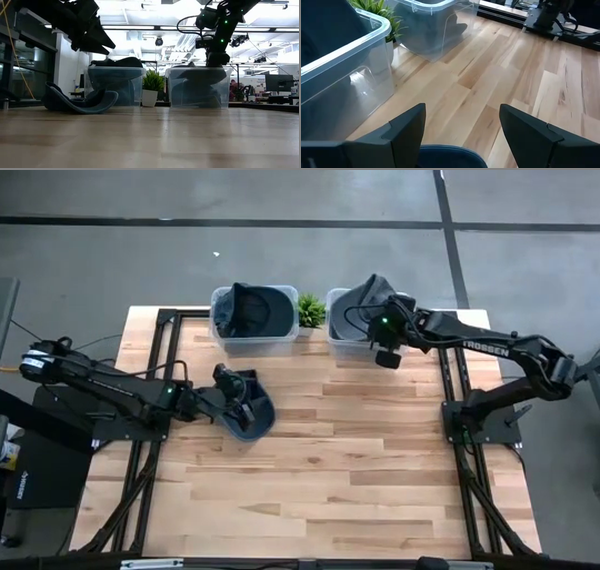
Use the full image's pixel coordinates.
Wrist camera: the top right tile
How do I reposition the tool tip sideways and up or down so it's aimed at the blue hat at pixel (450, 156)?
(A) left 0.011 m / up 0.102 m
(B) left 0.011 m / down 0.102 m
(B) left 0.011 m / down 0.102 m
